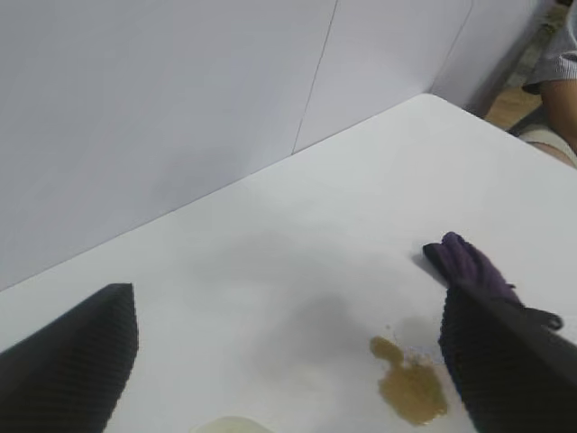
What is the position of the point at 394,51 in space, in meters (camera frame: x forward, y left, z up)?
(0.654, -0.141, 0.212)

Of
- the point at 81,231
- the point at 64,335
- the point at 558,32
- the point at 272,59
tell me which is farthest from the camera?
the point at 558,32

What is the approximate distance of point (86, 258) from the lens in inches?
16.98

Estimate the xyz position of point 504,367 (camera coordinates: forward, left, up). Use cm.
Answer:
(9.4, -4.2, -3.3)

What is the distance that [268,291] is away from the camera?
44.4cm

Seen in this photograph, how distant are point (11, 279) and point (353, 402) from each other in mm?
302

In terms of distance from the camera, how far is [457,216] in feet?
1.937

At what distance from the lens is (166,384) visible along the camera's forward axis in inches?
14.10

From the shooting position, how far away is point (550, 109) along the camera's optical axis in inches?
37.17

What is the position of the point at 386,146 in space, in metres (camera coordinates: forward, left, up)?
(0.691, -0.137, 0.084)

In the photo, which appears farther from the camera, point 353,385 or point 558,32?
point 558,32

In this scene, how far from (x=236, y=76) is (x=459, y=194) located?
353mm

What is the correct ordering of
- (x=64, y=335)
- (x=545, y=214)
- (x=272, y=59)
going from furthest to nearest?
(x=545, y=214), (x=272, y=59), (x=64, y=335)

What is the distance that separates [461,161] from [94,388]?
67.8 cm

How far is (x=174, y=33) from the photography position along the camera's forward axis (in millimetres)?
362

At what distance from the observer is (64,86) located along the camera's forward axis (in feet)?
1.053

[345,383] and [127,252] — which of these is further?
[127,252]

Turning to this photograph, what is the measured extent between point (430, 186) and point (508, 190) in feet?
0.401

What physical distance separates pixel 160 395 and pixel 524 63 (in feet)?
3.601

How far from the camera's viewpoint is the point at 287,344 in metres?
0.406

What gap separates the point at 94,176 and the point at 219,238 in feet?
0.466

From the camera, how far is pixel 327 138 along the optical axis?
2.211ft

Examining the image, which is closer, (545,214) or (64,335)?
(64,335)
